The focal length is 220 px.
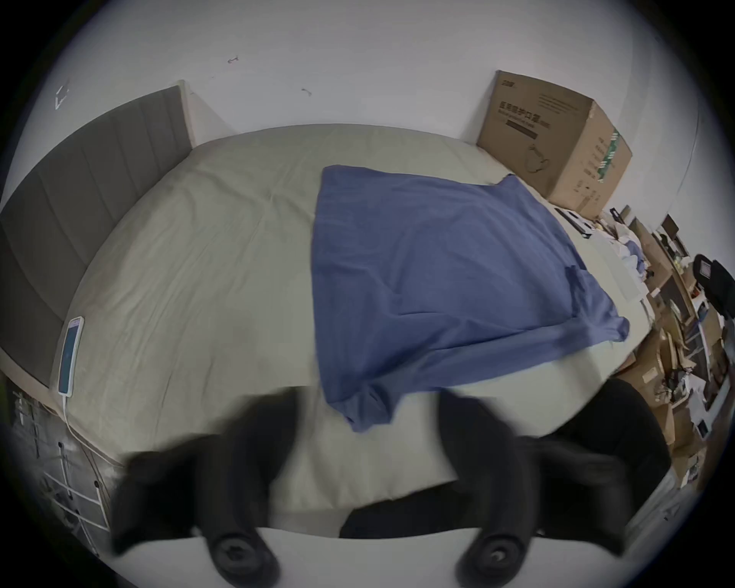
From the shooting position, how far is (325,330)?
0.213 meters

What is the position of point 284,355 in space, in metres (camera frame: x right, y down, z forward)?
(-0.081, 0.058, 0.196)

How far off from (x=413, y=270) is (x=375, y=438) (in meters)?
0.197

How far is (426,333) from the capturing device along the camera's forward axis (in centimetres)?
21.7

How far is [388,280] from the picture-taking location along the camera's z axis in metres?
0.255

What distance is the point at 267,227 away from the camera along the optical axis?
30.1 cm

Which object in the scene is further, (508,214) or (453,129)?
(453,129)

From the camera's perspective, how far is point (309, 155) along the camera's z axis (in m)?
0.493

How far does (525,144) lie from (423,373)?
1.066m

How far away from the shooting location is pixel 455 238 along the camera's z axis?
32.6 centimetres

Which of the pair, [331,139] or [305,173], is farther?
[331,139]

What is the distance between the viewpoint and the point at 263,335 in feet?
0.672

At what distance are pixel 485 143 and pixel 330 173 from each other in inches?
40.55

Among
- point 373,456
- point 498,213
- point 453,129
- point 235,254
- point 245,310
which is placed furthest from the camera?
point 453,129

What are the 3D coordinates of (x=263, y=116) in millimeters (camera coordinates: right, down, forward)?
(-482, -825, 700)

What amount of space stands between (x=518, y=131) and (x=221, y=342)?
4.067 ft

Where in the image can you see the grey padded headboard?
(91, 190)

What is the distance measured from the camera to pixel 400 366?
194mm
